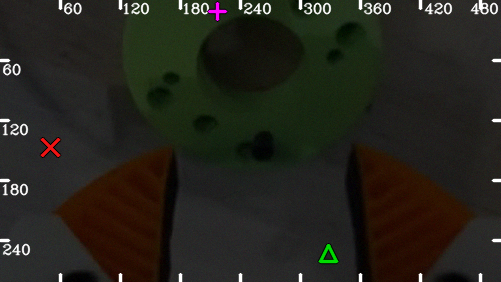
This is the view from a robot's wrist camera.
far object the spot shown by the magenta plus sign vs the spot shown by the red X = the spot shown by the red X
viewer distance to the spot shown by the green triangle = 26.8 cm
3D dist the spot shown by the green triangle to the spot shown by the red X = 13.5 cm
